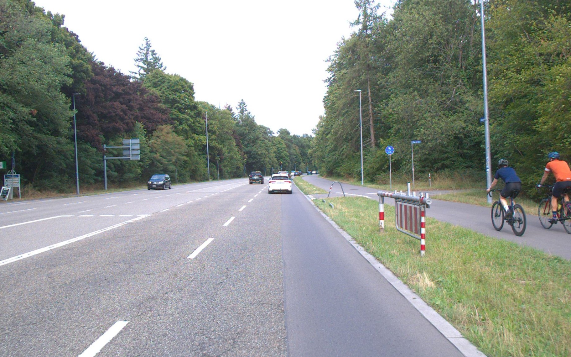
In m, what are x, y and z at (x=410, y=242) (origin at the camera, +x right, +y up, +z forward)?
(2.74, -1.34, 11.14)

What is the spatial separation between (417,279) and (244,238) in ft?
18.7

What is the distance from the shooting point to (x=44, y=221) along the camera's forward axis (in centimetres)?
1720

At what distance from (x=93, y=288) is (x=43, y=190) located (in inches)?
1621

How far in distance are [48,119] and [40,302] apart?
1544 inches

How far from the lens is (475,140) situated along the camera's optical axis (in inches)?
1459

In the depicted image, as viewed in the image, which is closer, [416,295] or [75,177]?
[416,295]

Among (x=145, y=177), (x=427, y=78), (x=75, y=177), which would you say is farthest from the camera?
(x=145, y=177)

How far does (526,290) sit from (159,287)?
5.08m

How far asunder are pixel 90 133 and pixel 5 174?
1049 centimetres

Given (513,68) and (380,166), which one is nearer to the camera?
(513,68)

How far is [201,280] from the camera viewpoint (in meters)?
7.59

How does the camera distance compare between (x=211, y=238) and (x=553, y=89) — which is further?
(x=553, y=89)

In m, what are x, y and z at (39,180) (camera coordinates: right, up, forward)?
(-22.24, -0.19, 45.75)

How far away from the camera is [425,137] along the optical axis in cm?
3467

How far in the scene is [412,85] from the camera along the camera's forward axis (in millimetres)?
41728

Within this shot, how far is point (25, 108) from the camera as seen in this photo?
3529 centimetres

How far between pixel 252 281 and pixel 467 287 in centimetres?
297

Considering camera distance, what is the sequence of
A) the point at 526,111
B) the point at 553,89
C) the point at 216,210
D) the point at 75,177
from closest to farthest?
the point at 553,89, the point at 526,111, the point at 216,210, the point at 75,177

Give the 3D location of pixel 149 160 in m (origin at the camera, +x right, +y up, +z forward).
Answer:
(-18.42, 2.37, 68.41)

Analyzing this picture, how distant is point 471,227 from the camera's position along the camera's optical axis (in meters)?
13.0

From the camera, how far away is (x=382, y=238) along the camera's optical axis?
11925 millimetres

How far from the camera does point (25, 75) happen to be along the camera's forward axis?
33243 mm
